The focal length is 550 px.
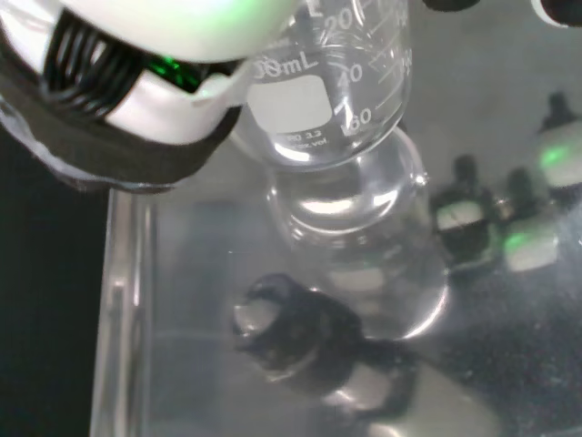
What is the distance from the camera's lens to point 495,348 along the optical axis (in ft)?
0.610

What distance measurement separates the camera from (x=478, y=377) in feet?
0.599

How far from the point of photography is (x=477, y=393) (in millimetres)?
180

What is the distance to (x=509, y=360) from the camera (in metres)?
0.183

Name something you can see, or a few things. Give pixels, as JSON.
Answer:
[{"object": "beaker", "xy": [331, 86]}]

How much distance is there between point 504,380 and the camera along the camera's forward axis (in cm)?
18.0

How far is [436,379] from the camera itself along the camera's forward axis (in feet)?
0.608

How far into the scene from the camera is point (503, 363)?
18.3 centimetres

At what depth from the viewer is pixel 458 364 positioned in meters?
0.186
